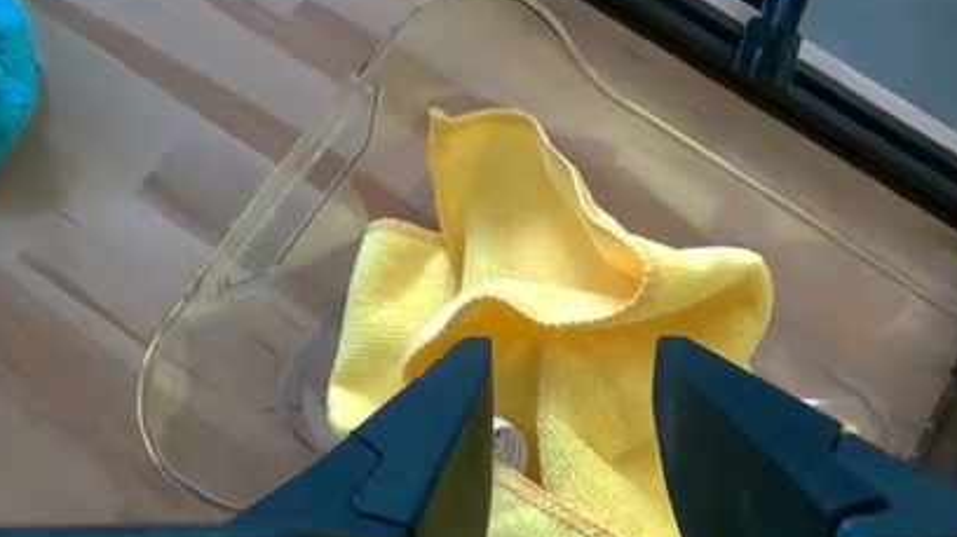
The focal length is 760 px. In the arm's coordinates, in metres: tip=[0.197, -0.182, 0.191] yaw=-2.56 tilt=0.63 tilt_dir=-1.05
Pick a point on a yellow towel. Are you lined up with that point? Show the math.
Yellow towel: at (535, 320)
Going straight down, the gripper lands at: (531, 407)
Gap right in the picture ≈ 0.000 m
Gap up in the picture ≈ 0.024 m
Picture right, in the arm's axes = (cos(yaw), sin(yaw)) = (cos(-2.56), sin(-2.56)) = (-0.836, -0.549)
Picture up, in the arm's axes = (-sin(yaw), cos(yaw)) = (0.549, -0.836)
Move = gap right × picture right + gap up × picture up = 0.000 × (-0.836, -0.549) + 0.024 × (0.549, -0.836) = (0.013, -0.020) m
Goal = tip + move = (0.197, -0.182) + (0.013, -0.020) = (0.210, -0.202) m
Length of the move = √(0.013² + (-0.020)²) = 0.024 m
Lined up (within 0.02 m)? 0.024 ≥ 0.02, so no
